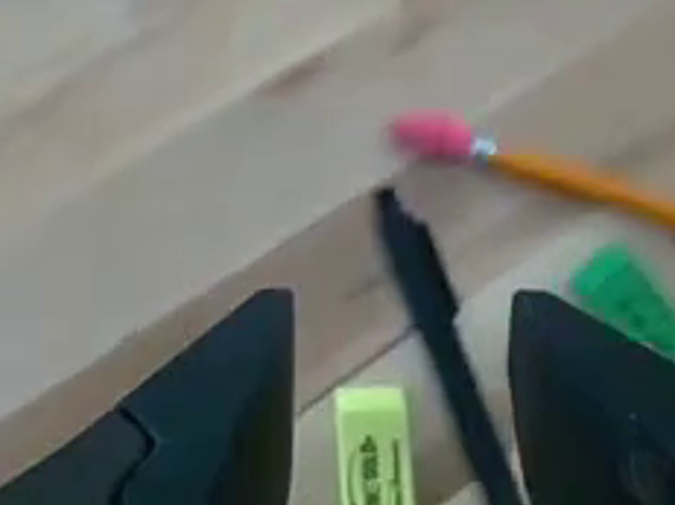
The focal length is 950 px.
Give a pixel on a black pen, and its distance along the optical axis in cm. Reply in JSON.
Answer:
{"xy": [474, 410], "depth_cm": 28.3}

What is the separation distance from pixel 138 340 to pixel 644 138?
0.567ft

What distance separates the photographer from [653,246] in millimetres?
304

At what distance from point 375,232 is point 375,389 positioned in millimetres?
47

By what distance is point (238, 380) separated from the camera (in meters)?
0.082

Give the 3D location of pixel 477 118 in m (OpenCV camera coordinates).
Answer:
(0.044, -0.043, 0.299)

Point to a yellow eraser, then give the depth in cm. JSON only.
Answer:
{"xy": [372, 477], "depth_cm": 27.6}

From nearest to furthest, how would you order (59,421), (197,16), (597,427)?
(597,427) → (59,421) → (197,16)

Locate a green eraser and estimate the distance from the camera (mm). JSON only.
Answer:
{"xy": [647, 310], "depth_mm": 297}

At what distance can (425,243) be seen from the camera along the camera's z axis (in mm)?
287

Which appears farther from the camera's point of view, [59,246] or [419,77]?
[419,77]

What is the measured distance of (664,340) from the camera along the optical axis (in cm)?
29.6

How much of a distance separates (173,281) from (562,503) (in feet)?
0.654

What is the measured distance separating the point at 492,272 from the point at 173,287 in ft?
0.318

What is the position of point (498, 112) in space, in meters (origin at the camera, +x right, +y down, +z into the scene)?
(0.051, -0.045, 0.301)

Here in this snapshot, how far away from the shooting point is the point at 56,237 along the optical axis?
27.2 centimetres

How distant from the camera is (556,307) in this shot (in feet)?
0.332

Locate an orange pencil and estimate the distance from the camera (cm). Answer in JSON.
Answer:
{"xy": [673, 214], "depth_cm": 30.3}

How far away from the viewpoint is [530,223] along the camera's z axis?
29.8cm

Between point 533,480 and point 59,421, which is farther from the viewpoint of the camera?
point 59,421

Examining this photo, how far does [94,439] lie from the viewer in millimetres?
71
